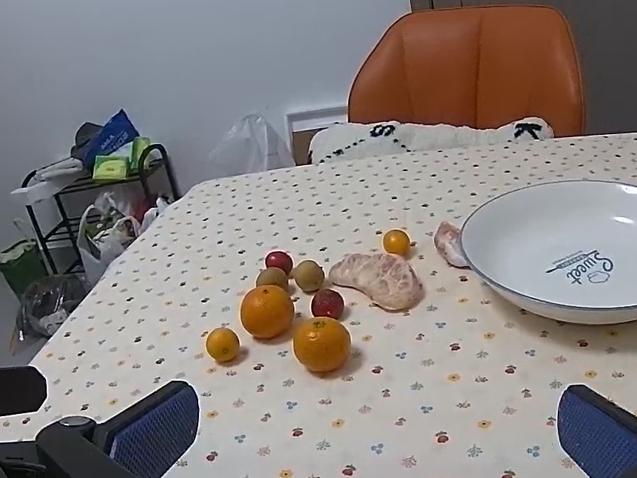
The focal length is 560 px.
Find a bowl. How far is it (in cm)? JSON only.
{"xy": [566, 249], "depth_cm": 46.4}
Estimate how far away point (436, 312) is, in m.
0.42
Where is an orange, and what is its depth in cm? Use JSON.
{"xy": [319, 341], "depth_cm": 37.1}
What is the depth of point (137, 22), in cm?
184.7
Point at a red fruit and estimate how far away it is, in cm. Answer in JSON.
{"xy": [327, 301], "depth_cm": 43.1}
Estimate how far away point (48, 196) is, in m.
1.97
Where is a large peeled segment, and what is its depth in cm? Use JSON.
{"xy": [386, 277], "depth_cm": 45.1}
